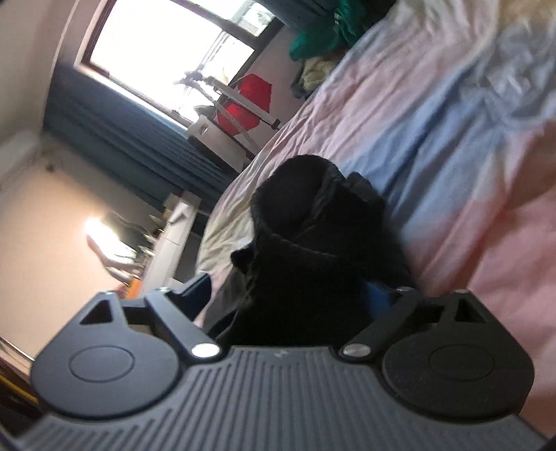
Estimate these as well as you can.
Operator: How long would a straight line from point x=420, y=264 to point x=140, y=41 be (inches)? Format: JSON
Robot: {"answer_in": 94.3}
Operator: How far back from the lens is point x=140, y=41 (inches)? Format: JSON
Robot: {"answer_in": 60.4}
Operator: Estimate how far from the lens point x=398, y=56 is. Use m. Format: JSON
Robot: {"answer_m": 0.411}
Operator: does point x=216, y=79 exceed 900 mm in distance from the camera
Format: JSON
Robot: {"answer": true}
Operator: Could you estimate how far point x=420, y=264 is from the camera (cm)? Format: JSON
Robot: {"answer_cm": 19.7}
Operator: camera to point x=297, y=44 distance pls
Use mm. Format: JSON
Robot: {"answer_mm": 1352}
